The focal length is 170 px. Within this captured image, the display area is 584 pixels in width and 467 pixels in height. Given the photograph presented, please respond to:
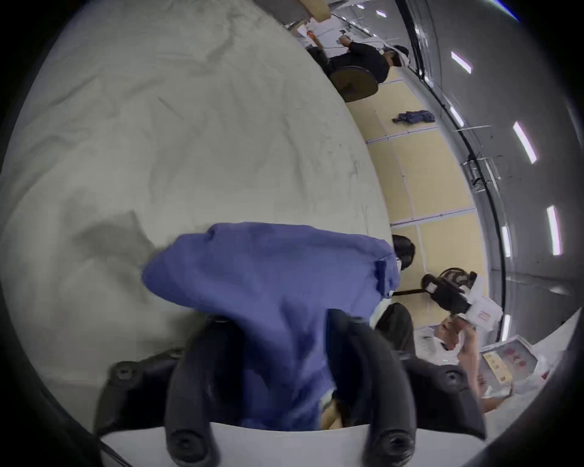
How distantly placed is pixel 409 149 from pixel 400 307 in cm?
170.5

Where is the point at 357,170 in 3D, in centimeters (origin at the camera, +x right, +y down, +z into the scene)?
(18.6, -18.2, 45.0)

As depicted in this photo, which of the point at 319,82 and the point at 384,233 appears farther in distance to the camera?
the point at 384,233

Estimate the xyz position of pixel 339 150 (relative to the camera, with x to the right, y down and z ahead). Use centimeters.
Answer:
(9.9, -17.7, 33.0)

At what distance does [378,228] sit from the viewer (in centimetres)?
56.6

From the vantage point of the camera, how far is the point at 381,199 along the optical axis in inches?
36.66

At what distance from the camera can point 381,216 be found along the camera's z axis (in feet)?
2.427

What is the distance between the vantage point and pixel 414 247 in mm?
1183

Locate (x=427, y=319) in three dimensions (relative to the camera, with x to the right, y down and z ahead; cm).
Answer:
(121.4, 77.2, 112.2)

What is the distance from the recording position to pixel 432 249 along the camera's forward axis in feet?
4.038

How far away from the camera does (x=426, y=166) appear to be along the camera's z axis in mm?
1310

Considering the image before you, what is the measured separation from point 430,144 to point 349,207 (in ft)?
6.233

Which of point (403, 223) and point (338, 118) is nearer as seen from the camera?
point (338, 118)

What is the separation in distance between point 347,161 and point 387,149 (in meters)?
1.666

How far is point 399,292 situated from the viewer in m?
1.301

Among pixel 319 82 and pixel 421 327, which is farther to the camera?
pixel 421 327

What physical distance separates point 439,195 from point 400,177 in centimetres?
43.2

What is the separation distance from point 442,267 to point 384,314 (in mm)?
1242

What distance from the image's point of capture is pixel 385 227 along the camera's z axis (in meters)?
0.823

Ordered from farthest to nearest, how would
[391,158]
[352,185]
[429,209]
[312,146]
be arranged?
[391,158] → [429,209] → [352,185] → [312,146]

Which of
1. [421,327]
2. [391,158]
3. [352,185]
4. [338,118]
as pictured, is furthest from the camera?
[391,158]

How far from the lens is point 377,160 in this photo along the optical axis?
160.6 cm

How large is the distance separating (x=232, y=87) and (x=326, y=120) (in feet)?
0.888
